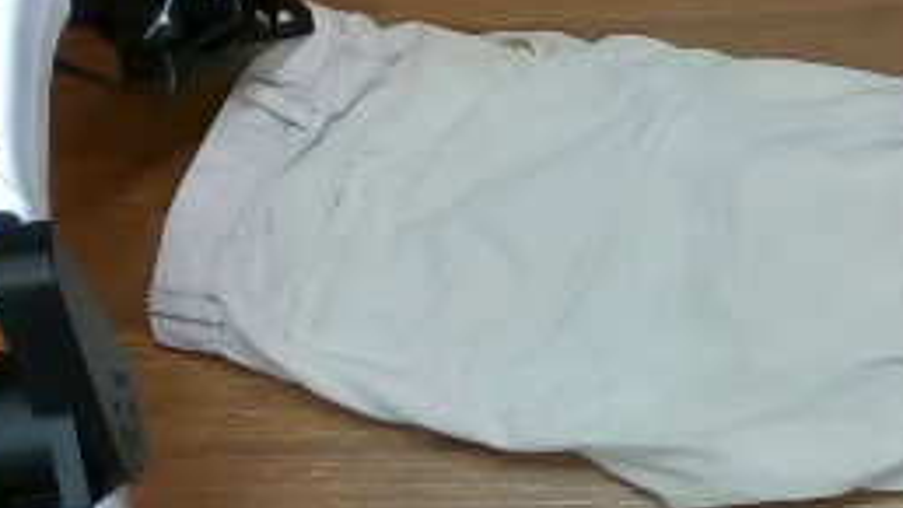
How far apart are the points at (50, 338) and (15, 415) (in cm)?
4.4
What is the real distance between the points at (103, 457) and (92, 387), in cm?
3.3
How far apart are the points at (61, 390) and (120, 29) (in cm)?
29.2
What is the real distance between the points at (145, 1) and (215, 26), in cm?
3.9
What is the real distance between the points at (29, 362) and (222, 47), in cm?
32.3
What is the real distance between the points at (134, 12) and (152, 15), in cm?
1.1
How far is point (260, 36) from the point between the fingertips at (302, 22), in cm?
6.6
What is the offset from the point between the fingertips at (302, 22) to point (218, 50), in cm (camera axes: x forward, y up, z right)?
-7.3, -3.1, -3.2
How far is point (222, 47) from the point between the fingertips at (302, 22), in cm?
8.5
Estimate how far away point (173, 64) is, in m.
0.890
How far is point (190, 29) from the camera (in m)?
0.869
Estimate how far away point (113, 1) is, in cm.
82.5
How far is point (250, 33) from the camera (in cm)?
88.7
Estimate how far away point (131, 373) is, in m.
0.679
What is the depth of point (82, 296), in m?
0.622
